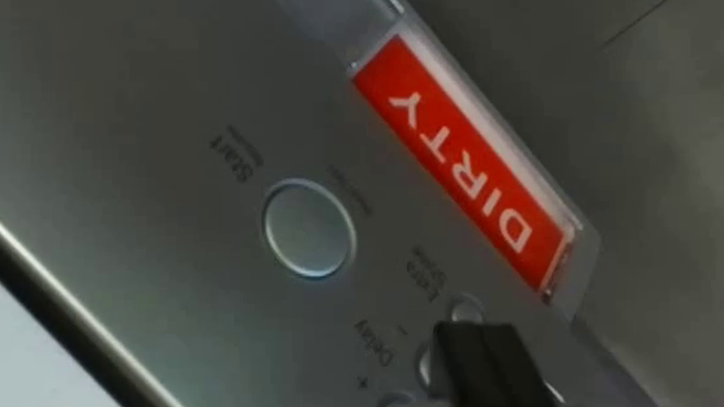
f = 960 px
the Start button @ (309, 228) span across:
2.2 cm
